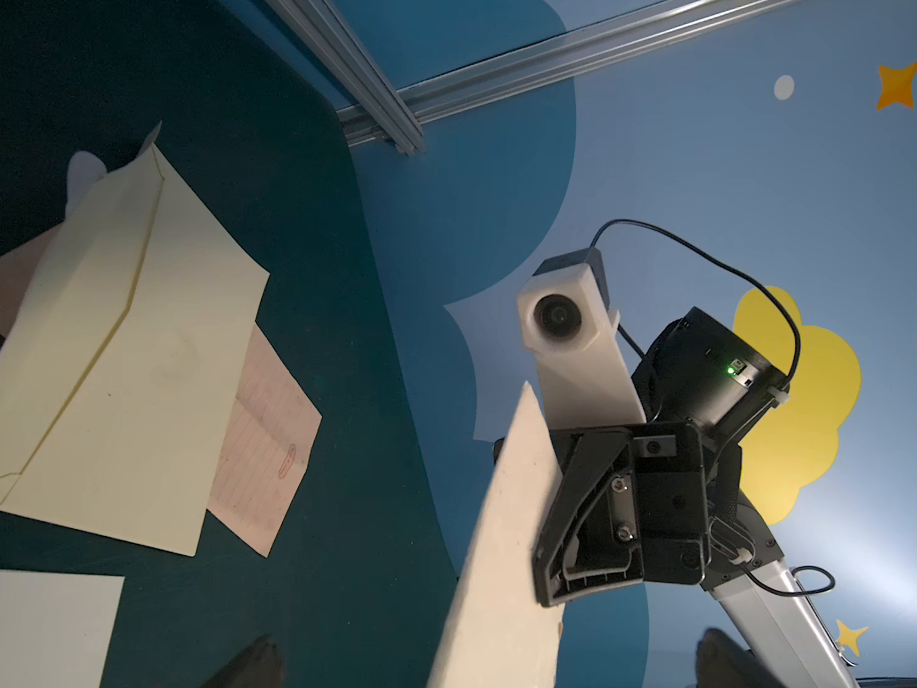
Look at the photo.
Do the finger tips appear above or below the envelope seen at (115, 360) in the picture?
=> below
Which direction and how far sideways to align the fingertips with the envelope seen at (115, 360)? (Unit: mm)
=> left 198 mm
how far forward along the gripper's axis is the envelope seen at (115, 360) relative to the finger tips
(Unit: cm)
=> 14.2 cm
